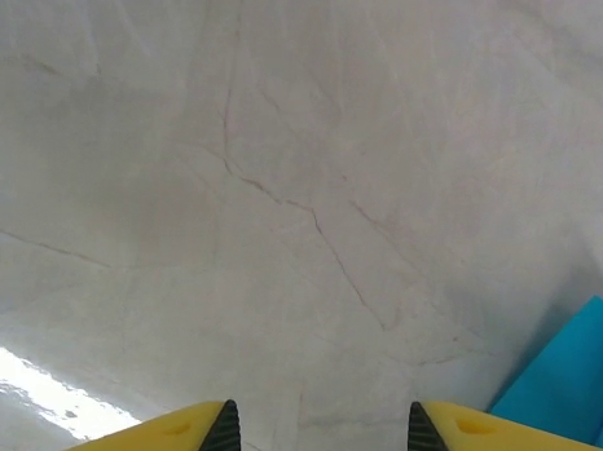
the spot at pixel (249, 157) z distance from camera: 17.4cm
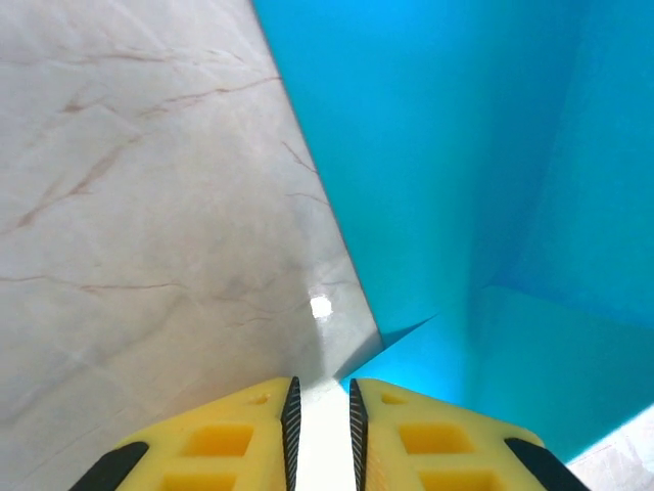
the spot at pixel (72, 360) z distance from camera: 7.0cm
